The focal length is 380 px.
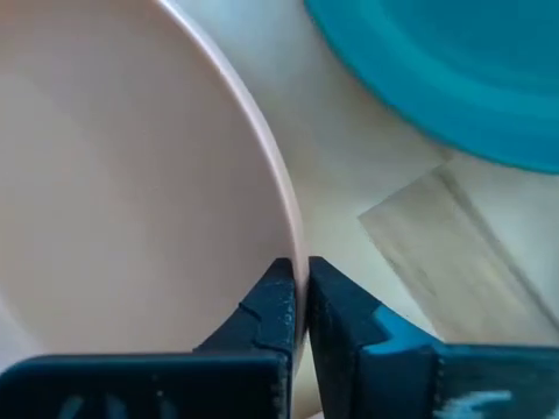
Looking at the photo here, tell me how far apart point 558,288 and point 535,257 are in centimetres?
1.7

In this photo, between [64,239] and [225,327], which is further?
[64,239]

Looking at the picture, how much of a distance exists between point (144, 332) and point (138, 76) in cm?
10.0

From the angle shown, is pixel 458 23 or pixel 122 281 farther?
pixel 122 281

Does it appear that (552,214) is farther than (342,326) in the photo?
Yes

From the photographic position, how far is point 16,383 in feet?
0.111

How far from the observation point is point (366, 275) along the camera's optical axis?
0.543ft

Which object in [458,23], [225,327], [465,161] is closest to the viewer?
[225,327]

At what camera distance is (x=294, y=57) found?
5.69 inches

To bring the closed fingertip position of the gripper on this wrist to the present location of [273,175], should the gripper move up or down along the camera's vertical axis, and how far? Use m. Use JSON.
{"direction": "up", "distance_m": 0.027}

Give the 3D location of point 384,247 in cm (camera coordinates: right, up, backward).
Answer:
(4.4, -1.6, -16.1)

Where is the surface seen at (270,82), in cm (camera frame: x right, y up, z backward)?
(-0.4, 5.0, -14.8)

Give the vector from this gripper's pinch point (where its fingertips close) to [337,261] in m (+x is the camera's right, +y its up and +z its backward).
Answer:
(0.019, -0.004, -0.056)

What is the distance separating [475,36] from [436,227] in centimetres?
7.2

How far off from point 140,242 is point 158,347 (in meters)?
0.043

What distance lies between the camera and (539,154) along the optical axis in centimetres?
12.0

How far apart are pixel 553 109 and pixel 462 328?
0.313 feet

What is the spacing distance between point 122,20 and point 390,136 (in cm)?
10.3

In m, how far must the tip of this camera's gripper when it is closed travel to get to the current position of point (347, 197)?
0.058

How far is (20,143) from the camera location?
152mm

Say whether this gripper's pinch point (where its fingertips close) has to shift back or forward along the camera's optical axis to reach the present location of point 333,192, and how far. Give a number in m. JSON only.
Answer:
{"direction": "forward", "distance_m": 0.048}

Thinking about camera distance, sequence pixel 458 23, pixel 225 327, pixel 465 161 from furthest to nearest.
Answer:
pixel 465 161 > pixel 458 23 > pixel 225 327

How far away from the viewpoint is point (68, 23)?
4.87 inches

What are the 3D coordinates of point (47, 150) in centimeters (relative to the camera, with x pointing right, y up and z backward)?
(-9.7, 2.5, -15.2)

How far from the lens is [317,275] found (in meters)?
0.091

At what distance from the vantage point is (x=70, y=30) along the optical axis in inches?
4.92

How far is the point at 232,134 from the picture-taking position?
0.113m
